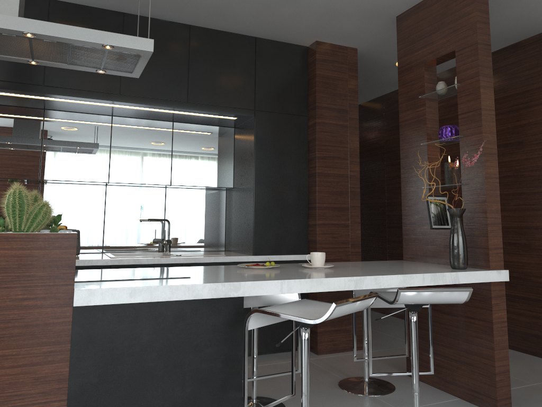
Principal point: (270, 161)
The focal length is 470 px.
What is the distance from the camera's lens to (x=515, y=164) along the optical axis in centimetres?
391

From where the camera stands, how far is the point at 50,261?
1.71m

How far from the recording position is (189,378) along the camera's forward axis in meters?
2.04

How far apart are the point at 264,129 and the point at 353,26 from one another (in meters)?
1.07

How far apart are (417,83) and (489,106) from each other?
23.5 inches

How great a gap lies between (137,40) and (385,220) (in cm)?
398

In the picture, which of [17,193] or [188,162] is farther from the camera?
[188,162]

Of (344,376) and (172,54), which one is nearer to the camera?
(344,376)

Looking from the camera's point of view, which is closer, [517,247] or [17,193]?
[17,193]

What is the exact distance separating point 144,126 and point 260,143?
989 millimetres

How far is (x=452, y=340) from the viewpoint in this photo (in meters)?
2.82

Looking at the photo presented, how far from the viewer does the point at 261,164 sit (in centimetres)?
377

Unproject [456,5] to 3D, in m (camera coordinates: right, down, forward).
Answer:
(1.17, -0.99, 2.96)

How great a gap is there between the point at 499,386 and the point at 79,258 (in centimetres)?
268

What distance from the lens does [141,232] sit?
397 centimetres

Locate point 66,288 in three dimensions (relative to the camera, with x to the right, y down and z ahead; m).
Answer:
(-0.75, 0.46, 1.72)

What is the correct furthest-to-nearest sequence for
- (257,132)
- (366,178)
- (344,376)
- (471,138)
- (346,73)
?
(366,178), (346,73), (257,132), (344,376), (471,138)

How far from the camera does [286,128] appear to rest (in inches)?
154

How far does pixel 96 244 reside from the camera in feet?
12.5

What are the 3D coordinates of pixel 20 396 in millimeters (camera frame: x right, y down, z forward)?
(-869, 815, 1624)

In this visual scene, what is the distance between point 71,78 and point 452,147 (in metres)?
3.44

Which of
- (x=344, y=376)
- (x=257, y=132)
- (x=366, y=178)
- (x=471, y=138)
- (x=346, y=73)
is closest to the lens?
(x=471, y=138)

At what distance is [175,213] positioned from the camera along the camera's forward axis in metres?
4.11
